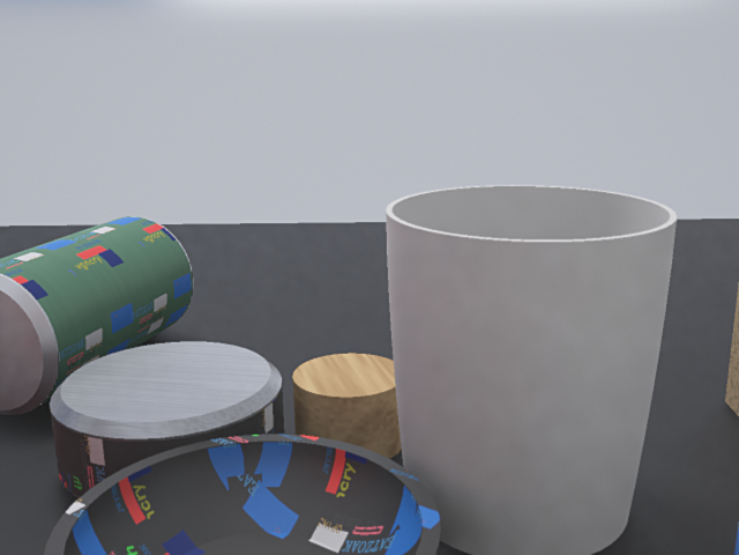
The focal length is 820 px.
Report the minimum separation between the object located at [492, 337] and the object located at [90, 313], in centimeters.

approximately 15 cm

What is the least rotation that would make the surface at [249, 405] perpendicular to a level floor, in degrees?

approximately 46 deg

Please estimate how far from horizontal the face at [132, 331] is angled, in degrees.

approximately 71 deg

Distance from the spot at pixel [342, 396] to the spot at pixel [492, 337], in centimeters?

approximately 9 cm

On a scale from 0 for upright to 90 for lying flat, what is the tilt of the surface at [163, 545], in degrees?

approximately 51 deg

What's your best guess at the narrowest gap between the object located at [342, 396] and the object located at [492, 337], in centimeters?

approximately 1 cm

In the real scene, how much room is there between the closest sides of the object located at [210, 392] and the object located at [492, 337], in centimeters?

approximately 5 cm

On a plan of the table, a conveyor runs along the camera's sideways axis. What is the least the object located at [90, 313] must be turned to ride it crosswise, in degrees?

approximately 18 deg

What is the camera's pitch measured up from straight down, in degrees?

approximately 74 deg

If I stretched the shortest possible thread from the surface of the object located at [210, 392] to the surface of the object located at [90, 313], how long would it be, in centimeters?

approximately 2 cm

